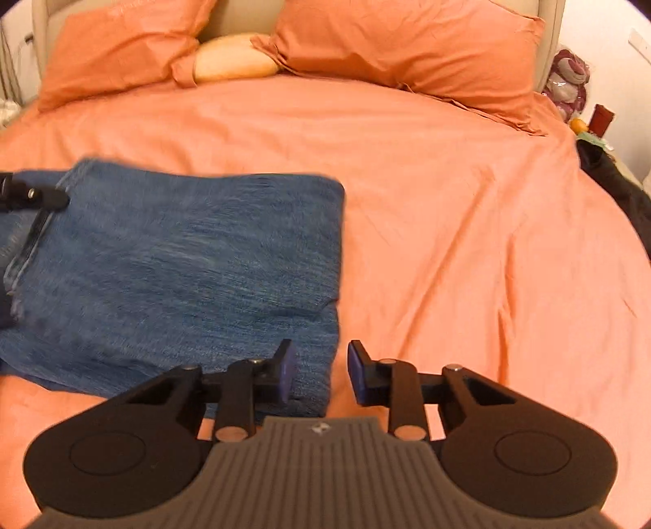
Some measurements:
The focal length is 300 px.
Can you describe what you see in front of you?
I see a bed with orange bedding and pillows, a piece of blue denim clothing lying on it, and black gripper fingers in the foreground.
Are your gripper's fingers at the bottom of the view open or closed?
Open, with a gap between them
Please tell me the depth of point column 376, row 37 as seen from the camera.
0.463 m.
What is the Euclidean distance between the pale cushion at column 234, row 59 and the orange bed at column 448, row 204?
0.544 m.
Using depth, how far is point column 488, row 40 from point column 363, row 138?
0.442 m.
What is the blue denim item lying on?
It is lying on the orange bed sheet.
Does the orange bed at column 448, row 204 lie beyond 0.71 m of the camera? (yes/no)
No.
